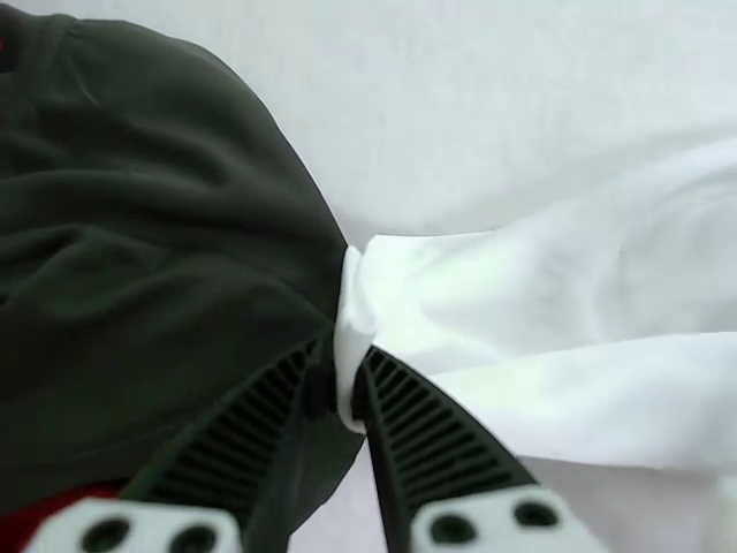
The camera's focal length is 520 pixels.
**Could you estimate how far point (x=20, y=427) is from the camera?
[A] 23.6 centimeters
[B] 40.4 centimeters
[C] 13.8 centimeters
[D] 69.2 centimeters**
C

**Looking at this photo, what's the depth of point (x=374, y=37)?
[A] 182.8 centimeters
[B] 41.3 centimeters
[C] 19.6 centimeters
[D] 86.9 centimeters**
C

**Estimate the camera's range to the white shirt at (x=541, y=311).
[A] 17.9 centimeters
[B] 30.3 centimeters**
A

**does point (x=665, y=529) sit closer to the lens than the dark shirt at (x=127, y=265) does
[A] Yes
[B] No**
B

**Which is the more faraway one, point (x=377, y=89) or point (x=404, y=446)?
[A] point (x=377, y=89)
[B] point (x=404, y=446)**
A

**What's the distance from my viewpoint to point (x=663, y=252)?
[A] 18.3 centimeters
[B] 9.5 centimeters**
A

